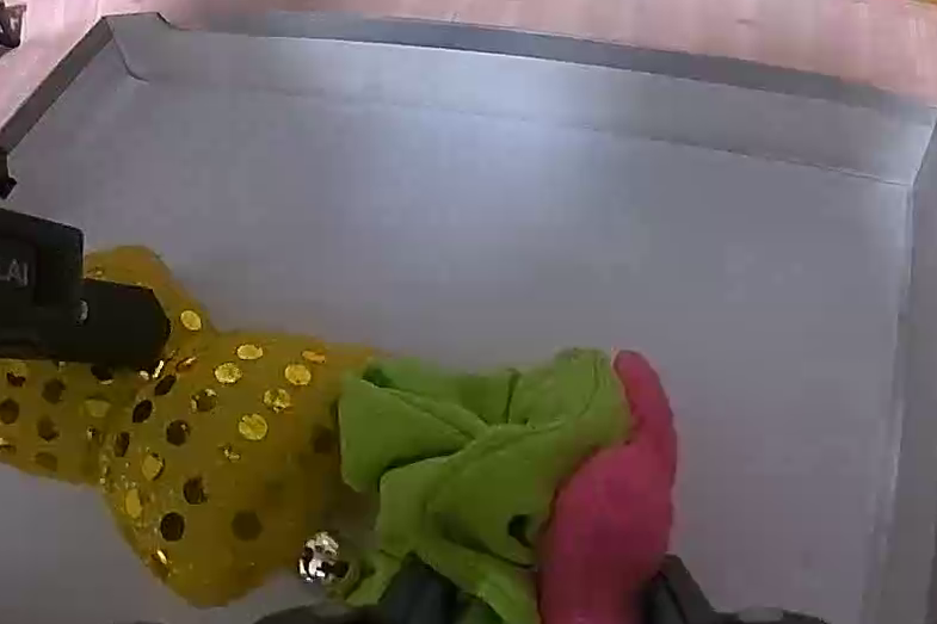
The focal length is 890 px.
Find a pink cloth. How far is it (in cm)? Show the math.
Position in the image: (603, 543)
Edge pixels: (552, 509), (668, 547)
Apparent span = √((668 − 552)² + (547 − 509)²) = 122 px
Actual span ≈ 1.9 cm
Distance = focal length × actual span ÷ apparent span = 890 × 1.9 ÷ 122 = 13.9 cm
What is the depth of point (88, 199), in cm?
27.0
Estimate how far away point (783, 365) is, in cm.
22.0
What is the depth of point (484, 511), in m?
0.130
